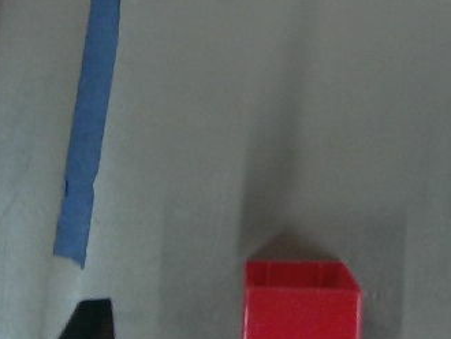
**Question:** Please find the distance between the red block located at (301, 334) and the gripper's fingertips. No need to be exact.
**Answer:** roughly 1 cm

